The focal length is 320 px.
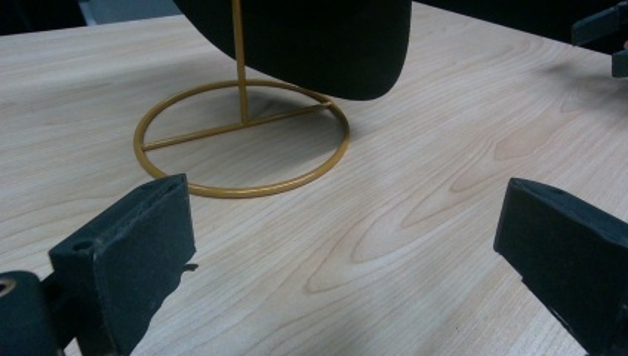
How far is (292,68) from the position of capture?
22.5 centimetres

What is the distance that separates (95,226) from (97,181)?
0.162 meters

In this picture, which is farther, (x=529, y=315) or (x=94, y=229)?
(x=529, y=315)

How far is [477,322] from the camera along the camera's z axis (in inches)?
5.52

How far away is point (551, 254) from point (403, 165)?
15.8 cm

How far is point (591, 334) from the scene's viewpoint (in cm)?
6.1

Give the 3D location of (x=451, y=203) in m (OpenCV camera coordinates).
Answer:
(0.084, 0.016, 0.197)

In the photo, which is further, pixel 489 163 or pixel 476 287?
pixel 489 163

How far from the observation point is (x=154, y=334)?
130 mm

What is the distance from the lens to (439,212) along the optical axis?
0.627ft

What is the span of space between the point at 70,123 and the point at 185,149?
10.1 cm

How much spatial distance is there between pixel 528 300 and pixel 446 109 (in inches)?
7.42

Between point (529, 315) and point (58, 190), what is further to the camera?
point (58, 190)

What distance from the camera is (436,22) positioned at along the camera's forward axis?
52.1 cm

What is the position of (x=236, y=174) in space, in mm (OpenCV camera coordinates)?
(-51, -3, 208)

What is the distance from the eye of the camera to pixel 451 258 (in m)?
0.166

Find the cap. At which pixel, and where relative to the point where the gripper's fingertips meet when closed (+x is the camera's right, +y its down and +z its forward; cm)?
[310, 42], offset (-1.2, -9.0, 8.2)

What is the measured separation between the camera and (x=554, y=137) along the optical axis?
264 millimetres
